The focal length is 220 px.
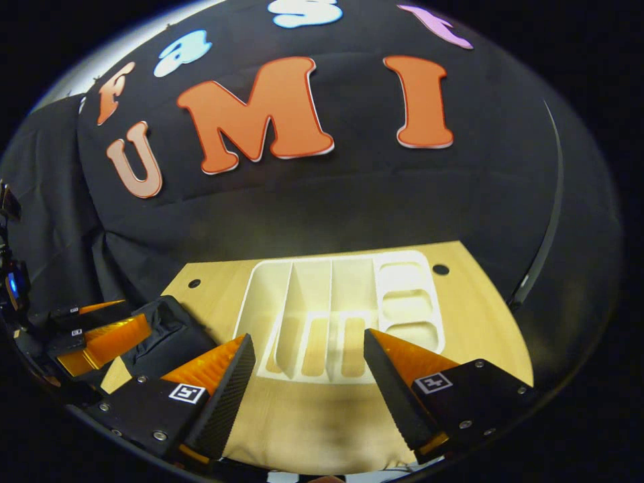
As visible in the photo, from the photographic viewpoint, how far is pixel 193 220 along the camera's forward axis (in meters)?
0.607

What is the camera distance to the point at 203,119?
0.376 meters

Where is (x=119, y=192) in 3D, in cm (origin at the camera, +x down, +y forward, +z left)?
(-22.5, 51.8, 75.5)

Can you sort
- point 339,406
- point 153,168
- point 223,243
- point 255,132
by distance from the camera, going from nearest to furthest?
point 339,406
point 255,132
point 153,168
point 223,243

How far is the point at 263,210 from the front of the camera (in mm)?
570

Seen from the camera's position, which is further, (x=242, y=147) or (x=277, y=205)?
(x=277, y=205)

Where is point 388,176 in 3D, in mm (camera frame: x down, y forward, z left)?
(-175, 474, -161)

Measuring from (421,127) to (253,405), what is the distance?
73.3cm

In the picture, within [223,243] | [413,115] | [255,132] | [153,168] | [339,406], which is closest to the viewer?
[339,406]

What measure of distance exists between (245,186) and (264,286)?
0.964 ft

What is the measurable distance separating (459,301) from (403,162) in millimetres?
397

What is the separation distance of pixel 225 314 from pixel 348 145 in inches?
22.91

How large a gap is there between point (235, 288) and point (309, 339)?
0.328 metres

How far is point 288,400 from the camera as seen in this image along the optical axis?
0.963 ft

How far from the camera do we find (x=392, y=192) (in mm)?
506

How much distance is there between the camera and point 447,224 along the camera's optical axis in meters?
0.562

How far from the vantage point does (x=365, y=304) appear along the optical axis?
1.445ft

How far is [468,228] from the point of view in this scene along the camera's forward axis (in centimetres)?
55.8

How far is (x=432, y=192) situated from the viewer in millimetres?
492

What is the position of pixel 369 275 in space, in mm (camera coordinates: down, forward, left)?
(71, 392, -89)

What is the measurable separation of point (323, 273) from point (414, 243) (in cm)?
37.1

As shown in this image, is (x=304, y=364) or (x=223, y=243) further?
(x=223, y=243)

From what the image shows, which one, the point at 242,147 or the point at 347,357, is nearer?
the point at 347,357
